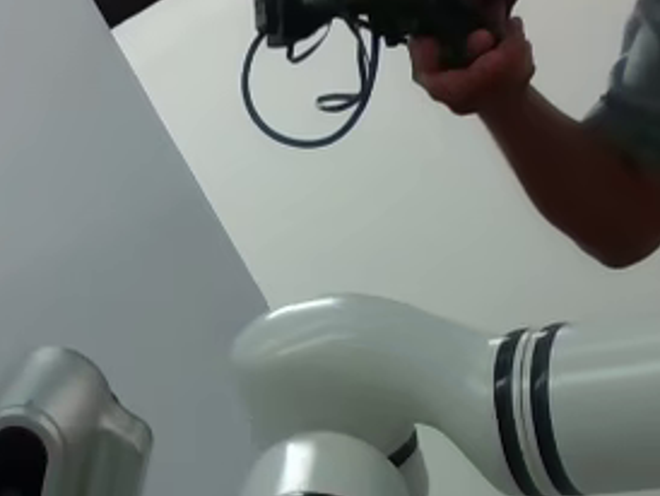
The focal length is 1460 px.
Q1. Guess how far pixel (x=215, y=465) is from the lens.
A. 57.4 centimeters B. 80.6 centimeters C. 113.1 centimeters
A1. B. 80.6 centimeters

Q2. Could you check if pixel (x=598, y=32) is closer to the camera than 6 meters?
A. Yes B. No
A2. A. Yes

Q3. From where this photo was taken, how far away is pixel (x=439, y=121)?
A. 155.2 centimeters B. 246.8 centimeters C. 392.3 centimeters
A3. B. 246.8 centimeters

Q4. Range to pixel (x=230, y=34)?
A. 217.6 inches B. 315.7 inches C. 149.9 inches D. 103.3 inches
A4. D. 103.3 inches

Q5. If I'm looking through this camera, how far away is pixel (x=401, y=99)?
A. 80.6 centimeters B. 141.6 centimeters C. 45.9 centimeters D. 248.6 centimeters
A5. D. 248.6 centimeters

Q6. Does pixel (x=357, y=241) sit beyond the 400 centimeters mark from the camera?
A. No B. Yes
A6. A. No

